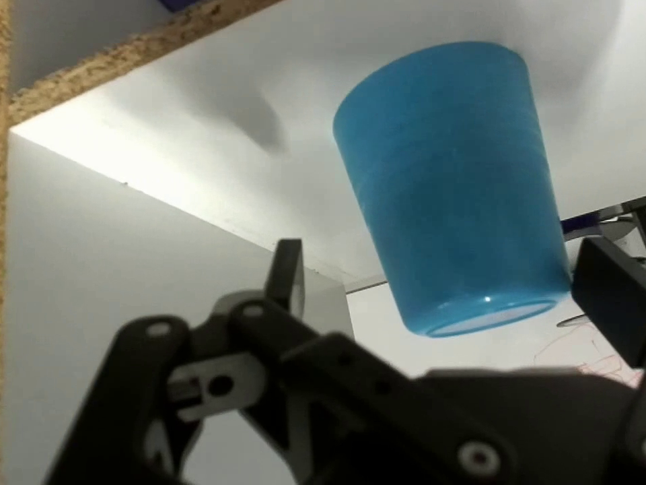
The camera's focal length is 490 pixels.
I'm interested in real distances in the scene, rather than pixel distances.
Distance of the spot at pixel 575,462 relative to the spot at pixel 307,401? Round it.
4 centimeters

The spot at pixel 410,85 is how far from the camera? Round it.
16 centimeters

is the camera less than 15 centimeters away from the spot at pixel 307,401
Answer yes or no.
yes

